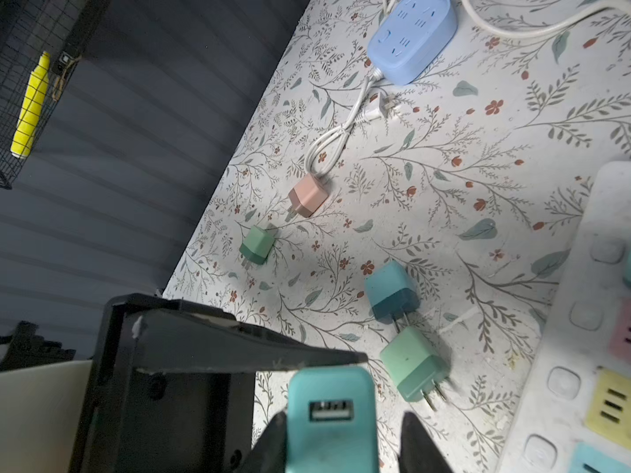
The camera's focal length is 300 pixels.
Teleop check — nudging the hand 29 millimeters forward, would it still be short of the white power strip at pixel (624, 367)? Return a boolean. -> True
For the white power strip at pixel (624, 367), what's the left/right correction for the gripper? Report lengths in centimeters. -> Right: 16.1 centimeters
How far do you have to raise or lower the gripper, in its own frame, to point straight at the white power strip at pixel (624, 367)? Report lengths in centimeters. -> Down: 4.0 centimeters
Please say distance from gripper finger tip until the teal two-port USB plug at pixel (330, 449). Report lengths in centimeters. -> 1.7 centimeters
